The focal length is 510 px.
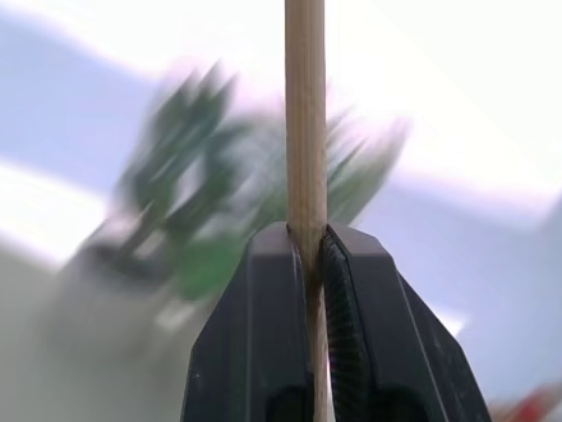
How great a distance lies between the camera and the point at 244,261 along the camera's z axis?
79 millimetres

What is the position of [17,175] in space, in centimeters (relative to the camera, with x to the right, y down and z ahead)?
(-35.0, -4.7, 65.3)

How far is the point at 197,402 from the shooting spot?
0.197 ft

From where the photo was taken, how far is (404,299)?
0.234 ft

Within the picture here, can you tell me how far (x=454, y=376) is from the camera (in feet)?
0.210

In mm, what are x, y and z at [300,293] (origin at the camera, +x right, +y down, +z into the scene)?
(3, 12, 71)

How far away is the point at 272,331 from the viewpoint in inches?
2.54

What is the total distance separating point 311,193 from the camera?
0.312ft

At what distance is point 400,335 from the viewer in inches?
2.61

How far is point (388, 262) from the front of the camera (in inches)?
3.08

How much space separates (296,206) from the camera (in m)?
0.095
